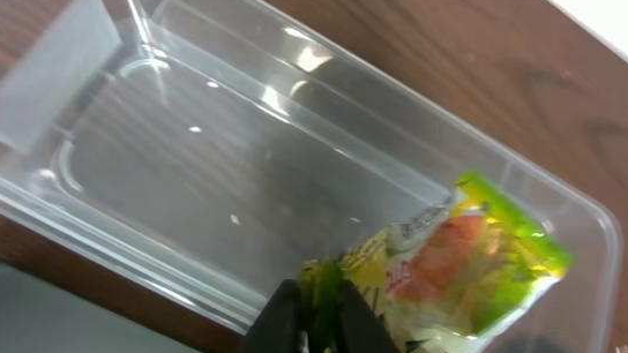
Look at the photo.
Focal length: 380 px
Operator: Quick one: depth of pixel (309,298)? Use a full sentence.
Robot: The scene depth at pixel (309,298) is 0.086m.
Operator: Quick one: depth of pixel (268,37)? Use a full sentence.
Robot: The scene depth at pixel (268,37) is 0.290m.
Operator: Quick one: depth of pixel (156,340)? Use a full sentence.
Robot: The scene depth at pixel (156,340) is 0.230m.
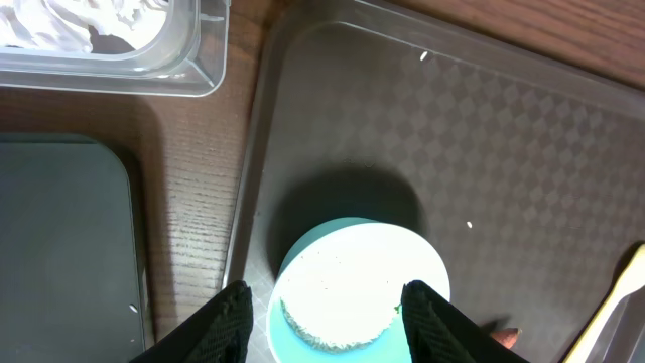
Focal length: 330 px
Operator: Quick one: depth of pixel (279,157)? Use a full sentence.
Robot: The scene depth at pixel (279,157) is 0.219m.
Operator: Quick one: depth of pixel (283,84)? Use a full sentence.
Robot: The scene depth at pixel (283,84) is 0.209m.
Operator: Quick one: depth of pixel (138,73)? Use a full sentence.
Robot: The scene depth at pixel (138,73) is 0.188m.
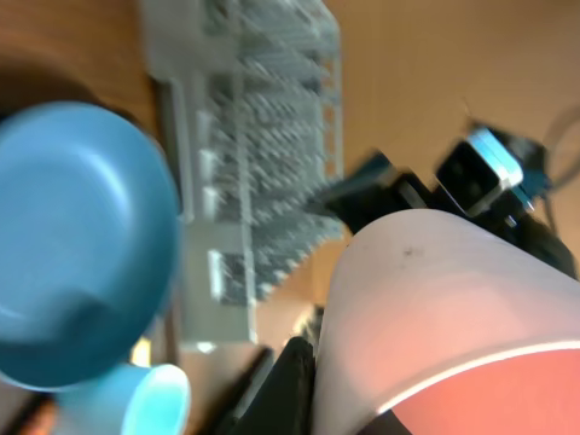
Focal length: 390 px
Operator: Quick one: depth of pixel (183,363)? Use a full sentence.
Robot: The scene depth at pixel (183,363) is 0.489m.
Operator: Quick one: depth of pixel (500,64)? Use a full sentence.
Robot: The scene depth at pixel (500,64) is 0.801m.
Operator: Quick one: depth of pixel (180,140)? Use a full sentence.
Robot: The scene depth at pixel (180,140) is 0.418m.
